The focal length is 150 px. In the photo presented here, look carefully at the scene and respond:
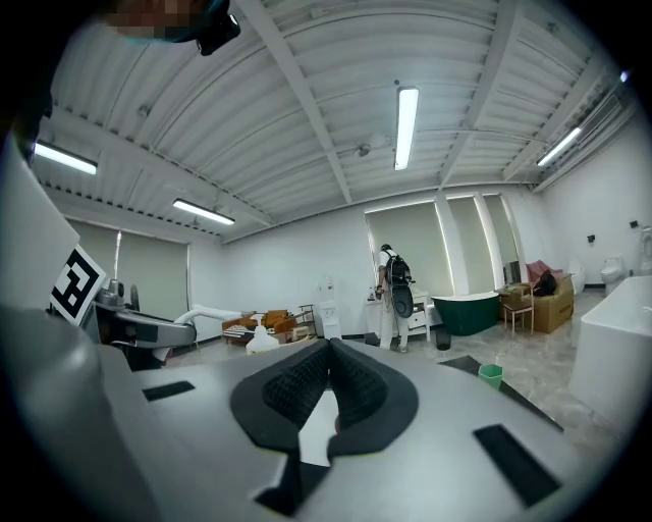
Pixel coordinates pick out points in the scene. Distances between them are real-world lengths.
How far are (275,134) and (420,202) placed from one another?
3255 mm

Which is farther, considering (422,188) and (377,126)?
(422,188)

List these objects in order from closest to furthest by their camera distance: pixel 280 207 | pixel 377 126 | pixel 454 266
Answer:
pixel 377 126 < pixel 454 266 < pixel 280 207

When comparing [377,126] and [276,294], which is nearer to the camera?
[377,126]

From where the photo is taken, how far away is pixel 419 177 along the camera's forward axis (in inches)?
113.92

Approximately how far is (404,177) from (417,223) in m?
1.055

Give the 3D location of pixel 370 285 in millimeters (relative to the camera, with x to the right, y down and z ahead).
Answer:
(875, 519, 3250)

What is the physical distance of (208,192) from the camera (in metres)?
2.225

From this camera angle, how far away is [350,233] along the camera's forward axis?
3504 millimetres

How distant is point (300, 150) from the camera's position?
1997 mm

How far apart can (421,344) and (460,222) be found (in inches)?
111.07

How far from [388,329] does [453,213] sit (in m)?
3.046

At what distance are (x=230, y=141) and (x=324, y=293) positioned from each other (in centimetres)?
297.0

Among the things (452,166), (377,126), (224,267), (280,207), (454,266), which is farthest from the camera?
(224,267)

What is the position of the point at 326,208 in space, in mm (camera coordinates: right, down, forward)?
(-71, -1240, 3487)

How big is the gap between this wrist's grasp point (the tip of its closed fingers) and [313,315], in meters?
3.561

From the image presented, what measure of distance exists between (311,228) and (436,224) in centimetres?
298.4

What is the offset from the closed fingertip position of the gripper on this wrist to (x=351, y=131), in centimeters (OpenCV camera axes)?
(31.2, -184.2, 163.1)

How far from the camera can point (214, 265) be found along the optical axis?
4.184 meters

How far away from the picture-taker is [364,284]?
3287mm

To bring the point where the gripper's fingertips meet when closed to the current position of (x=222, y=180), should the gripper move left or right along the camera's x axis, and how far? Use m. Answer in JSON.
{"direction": "left", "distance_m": 1.878}

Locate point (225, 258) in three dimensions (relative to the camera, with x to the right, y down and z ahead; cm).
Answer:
(-336.0, -11.0, 446.7)

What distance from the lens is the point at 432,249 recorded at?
3.073 metres

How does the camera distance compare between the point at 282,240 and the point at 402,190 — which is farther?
the point at 282,240

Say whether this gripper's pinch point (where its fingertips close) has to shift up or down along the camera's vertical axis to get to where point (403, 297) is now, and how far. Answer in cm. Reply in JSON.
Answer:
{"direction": "down", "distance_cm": 46.5}

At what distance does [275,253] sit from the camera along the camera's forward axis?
3.950 meters

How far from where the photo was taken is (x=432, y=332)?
2536 millimetres
